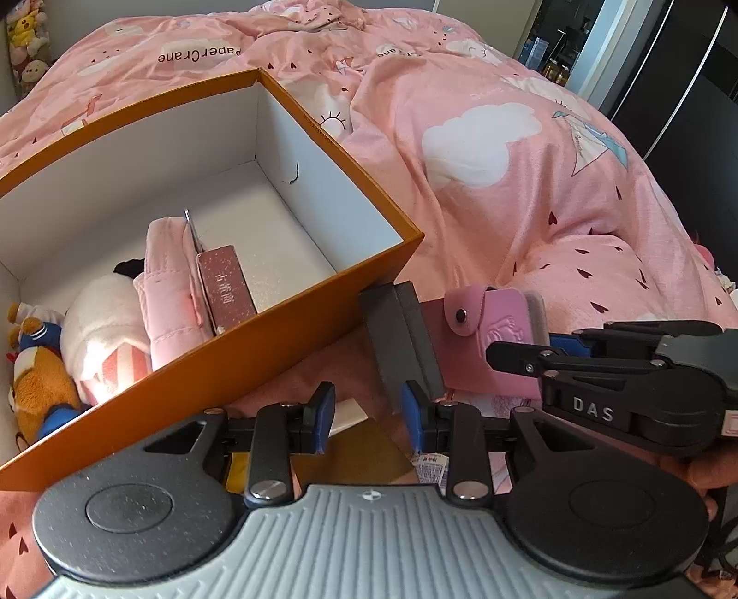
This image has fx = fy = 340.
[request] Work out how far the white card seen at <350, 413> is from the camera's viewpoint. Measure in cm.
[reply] 22.0 cm.
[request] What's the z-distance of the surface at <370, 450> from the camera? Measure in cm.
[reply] 20.9 cm.
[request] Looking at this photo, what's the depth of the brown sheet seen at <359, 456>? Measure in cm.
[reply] 20.6 cm.
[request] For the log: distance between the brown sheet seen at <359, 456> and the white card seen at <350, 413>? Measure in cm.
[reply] 2.9 cm.
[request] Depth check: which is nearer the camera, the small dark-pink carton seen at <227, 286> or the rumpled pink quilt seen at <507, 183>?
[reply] The small dark-pink carton.
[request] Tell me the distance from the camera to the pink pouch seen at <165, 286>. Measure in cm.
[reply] 16.7 cm.
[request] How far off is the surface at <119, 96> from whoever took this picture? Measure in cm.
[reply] 38.0 cm.
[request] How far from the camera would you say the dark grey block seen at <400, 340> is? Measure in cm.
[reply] 19.5 cm.
